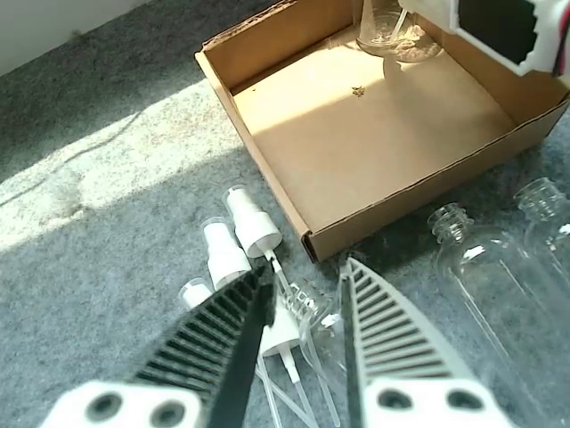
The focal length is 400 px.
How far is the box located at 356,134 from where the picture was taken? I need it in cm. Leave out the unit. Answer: 25.5
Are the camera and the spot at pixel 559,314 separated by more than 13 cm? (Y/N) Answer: Y
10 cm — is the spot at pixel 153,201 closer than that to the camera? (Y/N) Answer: N
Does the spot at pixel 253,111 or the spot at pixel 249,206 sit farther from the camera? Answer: spot at pixel 253,111
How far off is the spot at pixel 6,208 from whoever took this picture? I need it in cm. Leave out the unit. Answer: 29.5
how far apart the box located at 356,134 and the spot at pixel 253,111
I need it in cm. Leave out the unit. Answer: 7.5
